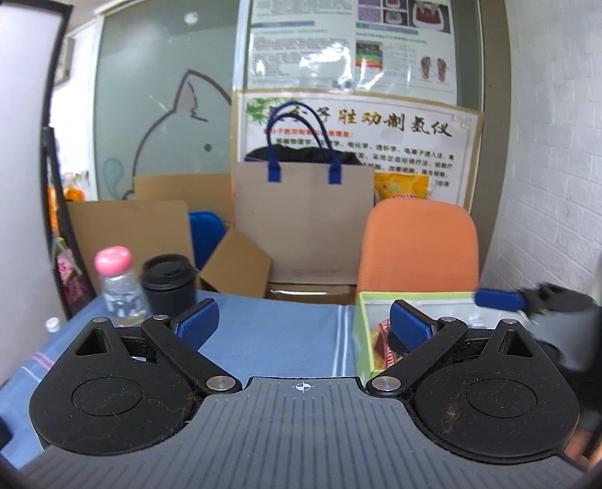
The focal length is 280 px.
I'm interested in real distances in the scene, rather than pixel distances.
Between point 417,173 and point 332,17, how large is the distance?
69.6 centimetres

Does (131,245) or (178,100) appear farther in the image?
(178,100)

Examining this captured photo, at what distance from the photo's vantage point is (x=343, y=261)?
880 millimetres

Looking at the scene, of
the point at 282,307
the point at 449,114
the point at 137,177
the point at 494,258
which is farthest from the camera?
the point at 494,258

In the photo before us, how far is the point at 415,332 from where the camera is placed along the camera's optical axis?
10.4 centimetres

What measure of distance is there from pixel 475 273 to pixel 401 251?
0.828 feet

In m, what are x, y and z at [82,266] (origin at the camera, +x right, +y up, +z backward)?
(-0.526, -0.072, -0.500)

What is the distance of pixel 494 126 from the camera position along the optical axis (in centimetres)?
87.9

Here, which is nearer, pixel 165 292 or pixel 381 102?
pixel 165 292

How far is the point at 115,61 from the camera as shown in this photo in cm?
95.6

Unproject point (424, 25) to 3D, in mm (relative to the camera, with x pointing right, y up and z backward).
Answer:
(449, 808, -781)

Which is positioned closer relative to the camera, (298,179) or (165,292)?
(165,292)

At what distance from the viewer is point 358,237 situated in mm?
862

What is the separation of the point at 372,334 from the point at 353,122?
82.1 centimetres

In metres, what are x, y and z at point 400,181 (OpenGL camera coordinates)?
(0.355, 0.205, -1.013)

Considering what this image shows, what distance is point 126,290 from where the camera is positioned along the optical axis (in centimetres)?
37.8

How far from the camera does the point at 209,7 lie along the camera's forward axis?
85.0cm

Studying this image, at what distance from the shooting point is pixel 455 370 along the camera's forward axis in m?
0.061

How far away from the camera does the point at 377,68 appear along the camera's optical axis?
34.64 inches

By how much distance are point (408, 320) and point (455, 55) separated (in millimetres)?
1137

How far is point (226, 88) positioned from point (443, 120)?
0.858 m

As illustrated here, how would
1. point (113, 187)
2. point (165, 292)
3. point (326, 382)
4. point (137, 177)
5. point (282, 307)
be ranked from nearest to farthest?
point (326, 382), point (165, 292), point (282, 307), point (137, 177), point (113, 187)

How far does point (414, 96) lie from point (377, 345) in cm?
90.9
